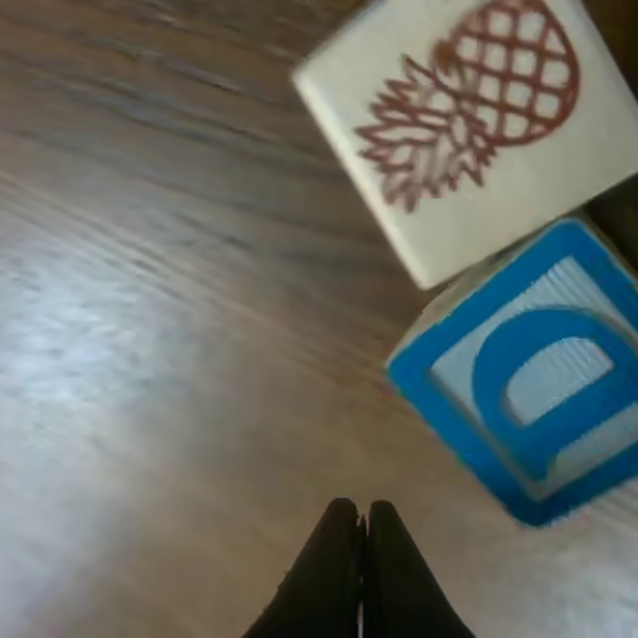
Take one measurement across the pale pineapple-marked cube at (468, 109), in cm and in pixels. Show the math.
Real span ≈ 3.0 cm
Edges: (353, 176), (598, 34)
Span in pixels = √((598 − 353)² + (176 − 34)²) = 283 px
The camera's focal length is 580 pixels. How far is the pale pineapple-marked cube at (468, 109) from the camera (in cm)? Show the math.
Depth = focal length × real span ÷ span in pixels = 580 × 3.0 ÷ 283 = 6.1 cm
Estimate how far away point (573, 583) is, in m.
0.110
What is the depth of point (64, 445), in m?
0.144
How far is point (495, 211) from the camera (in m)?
0.066
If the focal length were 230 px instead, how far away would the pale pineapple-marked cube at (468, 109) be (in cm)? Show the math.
Depth = focal length × real span ÷ span in pixels = 230 × 3.0 ÷ 283 = 2.4 cm
